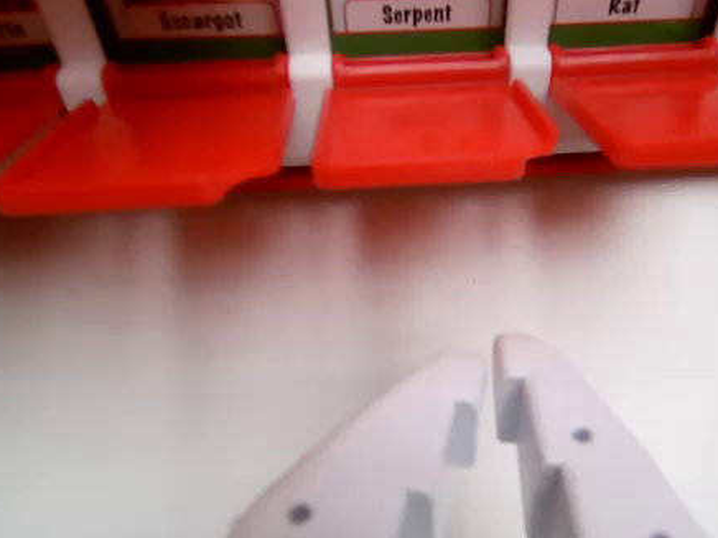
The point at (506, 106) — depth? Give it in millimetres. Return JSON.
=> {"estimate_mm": 74}
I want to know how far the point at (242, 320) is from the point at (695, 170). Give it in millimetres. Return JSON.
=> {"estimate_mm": 86}
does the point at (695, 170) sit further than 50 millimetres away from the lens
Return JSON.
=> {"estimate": true}
